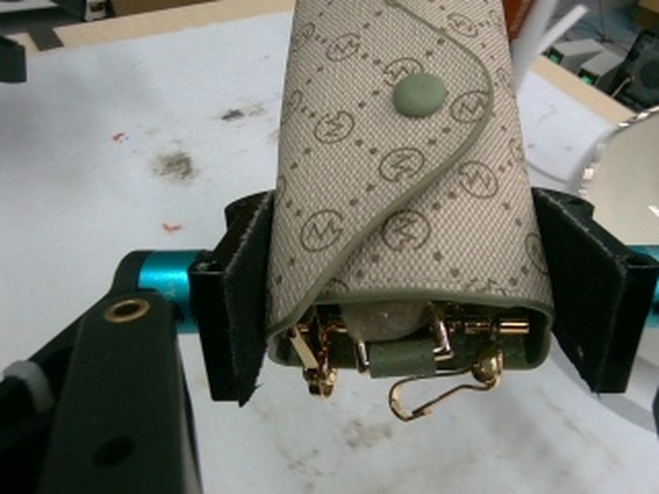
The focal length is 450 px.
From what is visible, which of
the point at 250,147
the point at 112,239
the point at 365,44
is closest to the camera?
the point at 365,44

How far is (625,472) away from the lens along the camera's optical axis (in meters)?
0.19

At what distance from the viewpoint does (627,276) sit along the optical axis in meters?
0.07

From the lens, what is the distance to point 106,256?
0.851 ft

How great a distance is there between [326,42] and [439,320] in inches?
2.92

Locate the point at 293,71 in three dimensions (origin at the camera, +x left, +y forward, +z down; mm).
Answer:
(9, 114, -45)

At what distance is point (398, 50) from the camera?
104 millimetres

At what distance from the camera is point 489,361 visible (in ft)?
0.29

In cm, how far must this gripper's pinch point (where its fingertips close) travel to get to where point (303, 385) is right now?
12.3

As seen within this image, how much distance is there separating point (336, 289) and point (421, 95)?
4.5 cm

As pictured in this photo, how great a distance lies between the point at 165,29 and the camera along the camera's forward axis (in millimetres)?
433

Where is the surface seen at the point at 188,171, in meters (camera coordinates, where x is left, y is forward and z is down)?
(0.093, 0.306, -0.050)

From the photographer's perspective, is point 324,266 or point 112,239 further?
point 112,239

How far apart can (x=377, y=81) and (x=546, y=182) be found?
243mm

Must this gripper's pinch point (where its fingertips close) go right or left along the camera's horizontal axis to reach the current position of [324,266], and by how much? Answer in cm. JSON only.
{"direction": "left", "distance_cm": 1.9}

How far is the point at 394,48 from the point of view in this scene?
0.10 metres

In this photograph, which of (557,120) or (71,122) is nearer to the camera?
(71,122)

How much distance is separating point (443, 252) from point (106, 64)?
391 millimetres

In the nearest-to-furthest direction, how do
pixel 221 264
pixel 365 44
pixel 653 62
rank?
pixel 221 264 → pixel 365 44 → pixel 653 62

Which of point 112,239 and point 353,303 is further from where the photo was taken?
point 112,239

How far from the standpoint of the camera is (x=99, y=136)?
0.33 meters

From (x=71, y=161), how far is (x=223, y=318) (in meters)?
0.28

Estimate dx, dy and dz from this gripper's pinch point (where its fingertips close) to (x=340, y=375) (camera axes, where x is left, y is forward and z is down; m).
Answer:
(0.013, 0.107, 0.056)

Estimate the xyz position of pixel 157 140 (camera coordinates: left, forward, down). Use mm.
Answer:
(120, 324, -74)

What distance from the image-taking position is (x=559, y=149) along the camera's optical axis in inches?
13.49

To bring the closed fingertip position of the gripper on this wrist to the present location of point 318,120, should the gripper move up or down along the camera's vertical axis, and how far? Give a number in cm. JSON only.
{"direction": "up", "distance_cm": 3.5}

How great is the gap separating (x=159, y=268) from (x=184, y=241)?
189 mm
